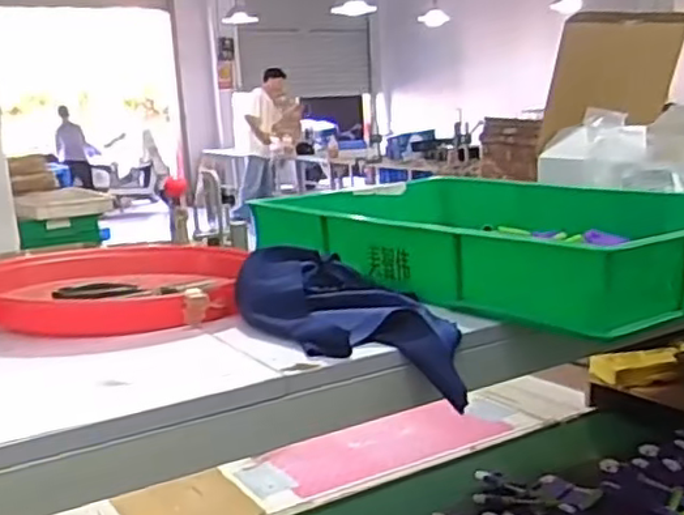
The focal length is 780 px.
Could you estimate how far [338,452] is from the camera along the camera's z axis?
1311 mm

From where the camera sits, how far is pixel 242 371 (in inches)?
23.45

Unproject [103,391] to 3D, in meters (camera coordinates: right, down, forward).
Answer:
(-0.175, 0.099, 0.567)

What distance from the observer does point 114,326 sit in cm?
71.5

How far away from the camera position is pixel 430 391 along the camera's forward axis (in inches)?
24.93

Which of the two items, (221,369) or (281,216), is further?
(281,216)

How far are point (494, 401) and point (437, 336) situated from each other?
0.868 meters

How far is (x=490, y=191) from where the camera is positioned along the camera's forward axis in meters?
1.132

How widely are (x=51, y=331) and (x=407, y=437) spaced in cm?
78.9

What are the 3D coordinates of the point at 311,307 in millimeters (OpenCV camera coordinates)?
(-29, 50, 742)

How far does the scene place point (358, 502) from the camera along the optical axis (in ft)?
3.624

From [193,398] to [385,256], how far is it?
1.052ft

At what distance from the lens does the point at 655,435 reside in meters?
1.286

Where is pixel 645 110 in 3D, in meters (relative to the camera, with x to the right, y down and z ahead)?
(0.486, -0.231, 1.277)

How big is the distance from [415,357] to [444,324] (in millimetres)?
45

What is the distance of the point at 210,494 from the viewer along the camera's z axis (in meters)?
1.145

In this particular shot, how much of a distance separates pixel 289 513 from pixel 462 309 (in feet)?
1.706

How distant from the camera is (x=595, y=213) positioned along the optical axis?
3.213ft

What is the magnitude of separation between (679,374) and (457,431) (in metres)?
0.393

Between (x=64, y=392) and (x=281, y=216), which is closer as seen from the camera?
(x=64, y=392)
